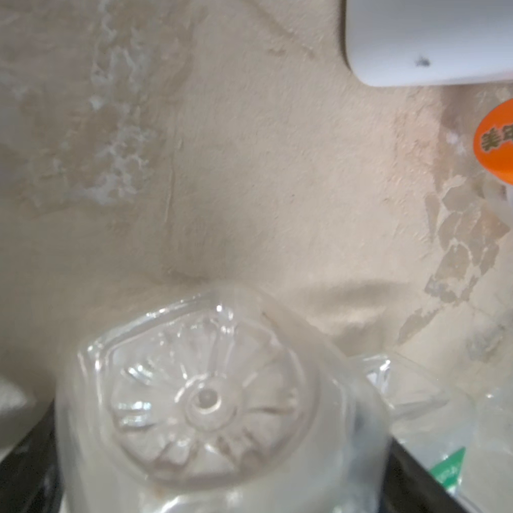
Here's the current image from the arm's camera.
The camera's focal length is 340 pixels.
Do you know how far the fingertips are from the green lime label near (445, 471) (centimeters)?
10.2 centimeters in a straight line.
